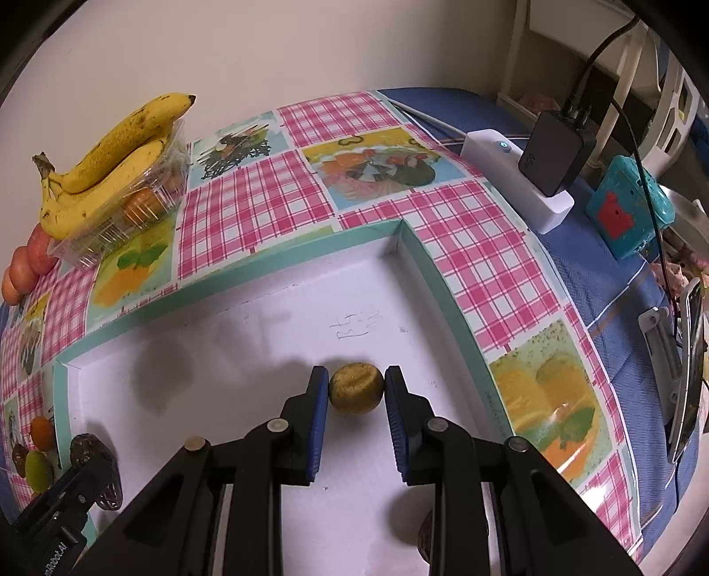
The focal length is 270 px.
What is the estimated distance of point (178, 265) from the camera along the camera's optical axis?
0.562 ft

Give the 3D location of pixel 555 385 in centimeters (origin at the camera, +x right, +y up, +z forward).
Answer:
(12.7, -5.1, 13.1)

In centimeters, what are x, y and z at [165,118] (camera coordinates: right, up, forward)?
(-17.2, 17.1, 16.0)

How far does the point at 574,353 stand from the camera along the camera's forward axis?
0.138m

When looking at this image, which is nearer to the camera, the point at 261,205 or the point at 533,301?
the point at 533,301

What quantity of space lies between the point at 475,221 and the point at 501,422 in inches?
5.38

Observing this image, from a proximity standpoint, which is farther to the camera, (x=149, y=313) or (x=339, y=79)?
(x=339, y=79)

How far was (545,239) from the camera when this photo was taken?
0.177 m

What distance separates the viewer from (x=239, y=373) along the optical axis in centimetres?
13.9

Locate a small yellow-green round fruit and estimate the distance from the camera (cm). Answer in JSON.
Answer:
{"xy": [356, 388], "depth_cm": 11.1}

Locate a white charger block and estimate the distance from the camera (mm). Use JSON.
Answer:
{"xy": [519, 177], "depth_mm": 176}

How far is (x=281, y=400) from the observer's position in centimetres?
13.3

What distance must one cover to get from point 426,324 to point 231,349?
111 millimetres

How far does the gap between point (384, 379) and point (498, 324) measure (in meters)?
0.084

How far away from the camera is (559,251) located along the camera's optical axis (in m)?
0.171

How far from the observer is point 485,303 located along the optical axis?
0.508 feet

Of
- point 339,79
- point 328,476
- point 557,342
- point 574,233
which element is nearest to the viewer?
point 328,476

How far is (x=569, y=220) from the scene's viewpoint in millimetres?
187

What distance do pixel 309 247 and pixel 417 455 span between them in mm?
112
